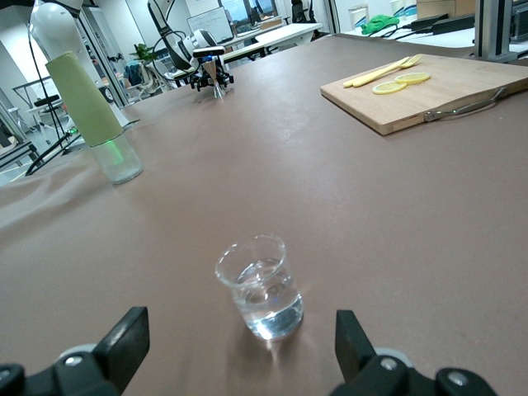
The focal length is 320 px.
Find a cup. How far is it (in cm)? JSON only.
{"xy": [253, 267], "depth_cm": 23.7}
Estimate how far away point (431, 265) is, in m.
0.232
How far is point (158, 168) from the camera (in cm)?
62.5
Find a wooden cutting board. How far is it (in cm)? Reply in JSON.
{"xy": [459, 82], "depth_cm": 48.3}
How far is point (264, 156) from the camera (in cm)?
51.1
